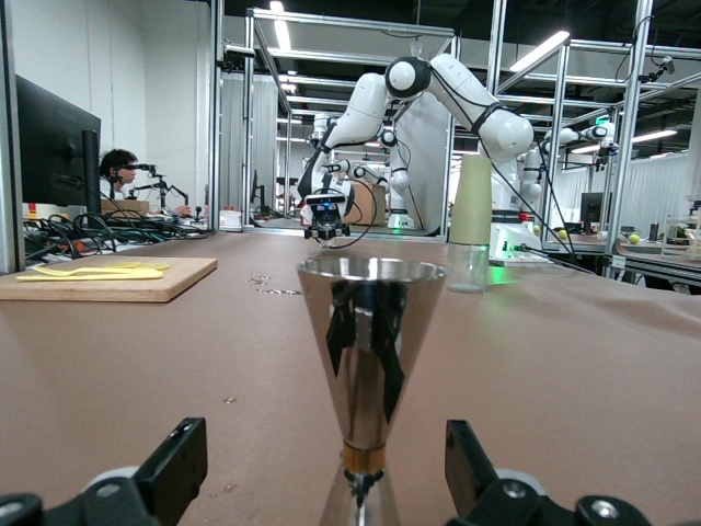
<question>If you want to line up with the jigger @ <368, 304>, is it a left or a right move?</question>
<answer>Right.</answer>
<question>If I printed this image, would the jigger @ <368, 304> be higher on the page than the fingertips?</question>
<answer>Yes.</answer>
